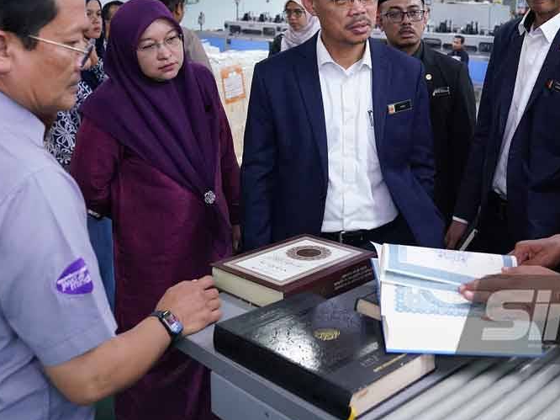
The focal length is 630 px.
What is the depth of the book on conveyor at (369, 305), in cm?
101.3
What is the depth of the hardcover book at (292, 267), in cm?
118.8
